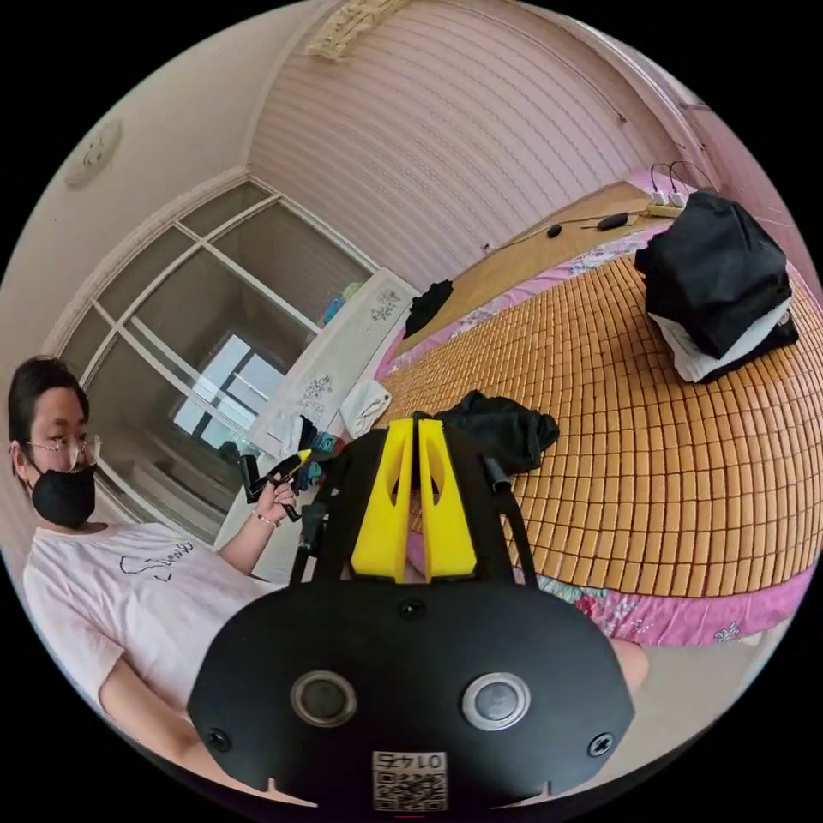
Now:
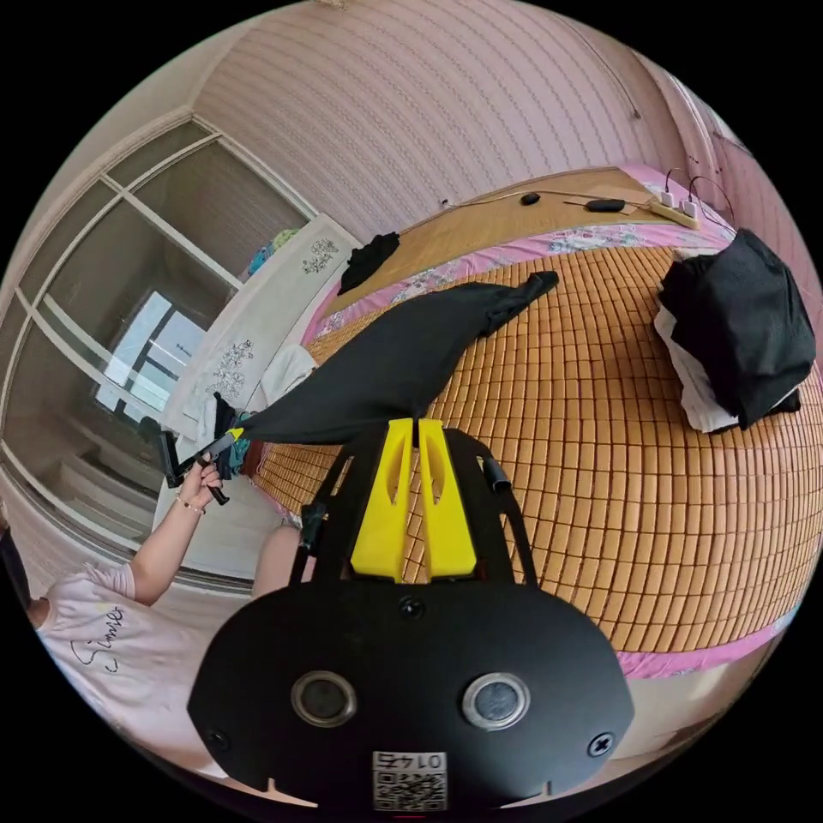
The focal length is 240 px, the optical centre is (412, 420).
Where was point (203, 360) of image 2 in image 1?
[288, 390]
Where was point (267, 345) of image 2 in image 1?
[345, 381]
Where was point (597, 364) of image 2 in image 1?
[605, 354]
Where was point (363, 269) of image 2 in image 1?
[424, 314]
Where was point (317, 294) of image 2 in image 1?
[386, 338]
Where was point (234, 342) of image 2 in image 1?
[315, 377]
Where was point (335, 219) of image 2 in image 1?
[395, 272]
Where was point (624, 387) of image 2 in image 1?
[627, 366]
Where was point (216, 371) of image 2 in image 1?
[299, 401]
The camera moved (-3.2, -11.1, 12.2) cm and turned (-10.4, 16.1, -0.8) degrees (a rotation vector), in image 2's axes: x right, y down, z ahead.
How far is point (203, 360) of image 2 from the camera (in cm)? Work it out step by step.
Match in image 1: (288, 390)
Lens distortion: too large to triangulate
Depth ≈ 102.8 cm
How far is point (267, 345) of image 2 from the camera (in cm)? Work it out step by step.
Match in image 1: (345, 381)
Lens distortion: too large to triangulate
Depth ≈ 129.3 cm
